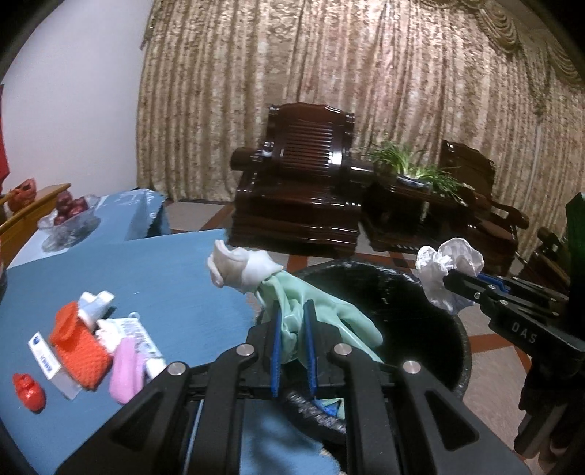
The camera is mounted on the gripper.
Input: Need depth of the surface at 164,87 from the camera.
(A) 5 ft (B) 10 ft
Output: A
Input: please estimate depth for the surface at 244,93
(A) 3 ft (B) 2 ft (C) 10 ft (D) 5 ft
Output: D
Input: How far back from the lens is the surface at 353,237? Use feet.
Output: 4 ft
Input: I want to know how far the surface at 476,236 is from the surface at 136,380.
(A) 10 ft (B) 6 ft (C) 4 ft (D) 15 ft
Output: B
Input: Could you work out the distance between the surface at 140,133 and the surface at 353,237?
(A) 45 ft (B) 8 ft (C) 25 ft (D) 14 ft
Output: B
